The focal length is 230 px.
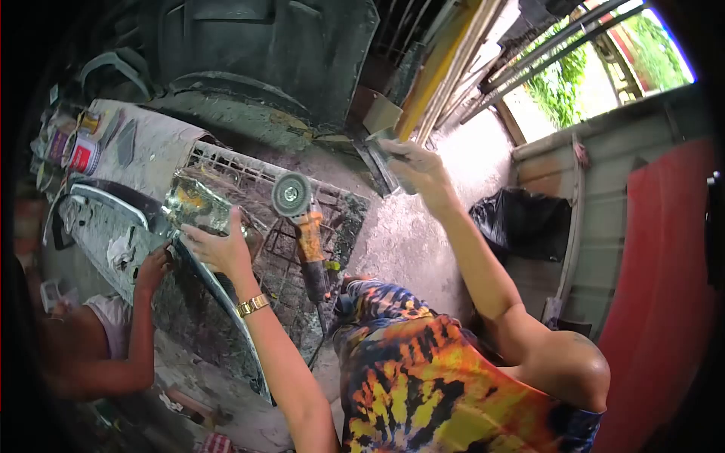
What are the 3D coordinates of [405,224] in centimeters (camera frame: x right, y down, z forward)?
(22.5, -4.5, 149.0)

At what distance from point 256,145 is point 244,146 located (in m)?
0.086

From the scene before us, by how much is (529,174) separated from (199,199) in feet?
6.960

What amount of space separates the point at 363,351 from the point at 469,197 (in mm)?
1527

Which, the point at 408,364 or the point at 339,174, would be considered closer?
the point at 408,364

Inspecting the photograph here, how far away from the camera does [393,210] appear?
1488mm

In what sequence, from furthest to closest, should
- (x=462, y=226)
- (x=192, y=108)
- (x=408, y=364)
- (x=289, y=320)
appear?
(x=192, y=108), (x=289, y=320), (x=462, y=226), (x=408, y=364)

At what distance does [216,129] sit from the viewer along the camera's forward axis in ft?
4.111

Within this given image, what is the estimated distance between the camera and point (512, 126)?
163.7cm

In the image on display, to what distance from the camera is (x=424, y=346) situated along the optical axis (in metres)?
0.281

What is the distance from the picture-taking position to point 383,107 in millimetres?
1159

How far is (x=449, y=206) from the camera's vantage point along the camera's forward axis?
32.3 cm

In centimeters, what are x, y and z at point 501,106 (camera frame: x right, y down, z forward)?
(121.8, -116.5, 167.0)

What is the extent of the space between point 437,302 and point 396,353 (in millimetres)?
1258

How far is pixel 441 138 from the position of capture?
62.29 inches

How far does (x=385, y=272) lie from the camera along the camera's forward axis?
144.9 centimetres

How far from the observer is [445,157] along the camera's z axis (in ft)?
5.265

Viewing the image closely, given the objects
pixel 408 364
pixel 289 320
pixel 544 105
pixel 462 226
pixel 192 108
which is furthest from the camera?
pixel 544 105

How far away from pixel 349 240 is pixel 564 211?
133.0cm

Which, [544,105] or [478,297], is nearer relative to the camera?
[478,297]

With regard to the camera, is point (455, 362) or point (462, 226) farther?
point (462, 226)

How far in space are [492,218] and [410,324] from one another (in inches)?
57.14

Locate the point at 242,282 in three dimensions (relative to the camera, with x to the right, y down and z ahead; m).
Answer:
(-0.204, 0.082, 0.322)
